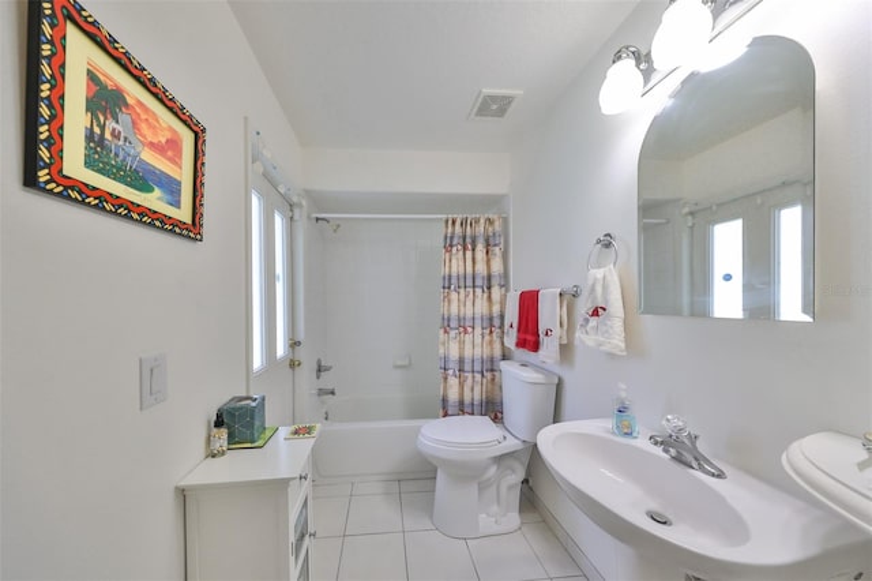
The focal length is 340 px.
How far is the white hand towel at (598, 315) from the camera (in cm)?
136.6
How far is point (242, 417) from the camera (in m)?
1.19
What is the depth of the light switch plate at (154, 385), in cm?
83.0
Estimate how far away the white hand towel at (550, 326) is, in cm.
176.2
